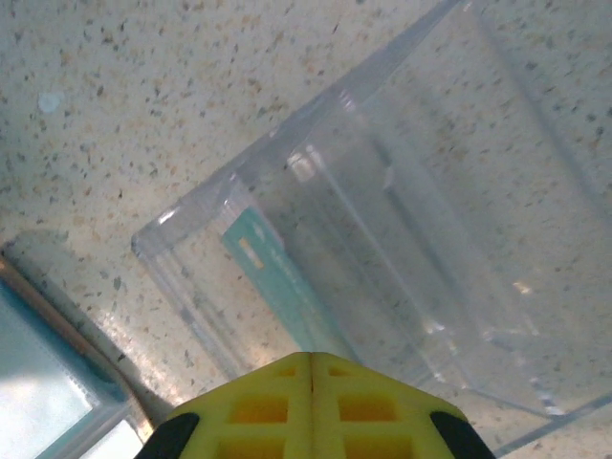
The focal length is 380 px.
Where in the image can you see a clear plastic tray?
[440,183]

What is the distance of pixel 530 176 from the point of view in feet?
0.49

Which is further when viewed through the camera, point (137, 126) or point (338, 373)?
point (137, 126)

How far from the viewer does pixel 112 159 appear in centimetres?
14.1

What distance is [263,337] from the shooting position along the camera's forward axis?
0.484ft

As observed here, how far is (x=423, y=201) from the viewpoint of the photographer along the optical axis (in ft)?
0.48

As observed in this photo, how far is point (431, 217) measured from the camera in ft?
0.48

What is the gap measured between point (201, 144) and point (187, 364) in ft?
0.28

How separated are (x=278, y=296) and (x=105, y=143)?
0.288 ft

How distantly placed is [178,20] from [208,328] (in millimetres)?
118

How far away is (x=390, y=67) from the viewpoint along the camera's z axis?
0.470 ft

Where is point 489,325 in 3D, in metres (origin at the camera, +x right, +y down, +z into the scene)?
(0.074, 0.037, 0.151)

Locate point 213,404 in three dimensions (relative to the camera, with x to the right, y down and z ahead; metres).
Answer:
(-0.017, 0.030, 0.066)

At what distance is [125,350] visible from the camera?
0.15 meters

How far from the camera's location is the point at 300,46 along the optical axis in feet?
0.47

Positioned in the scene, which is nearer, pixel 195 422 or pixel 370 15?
pixel 195 422

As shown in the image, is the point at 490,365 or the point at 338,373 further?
the point at 490,365

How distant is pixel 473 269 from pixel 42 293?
169mm
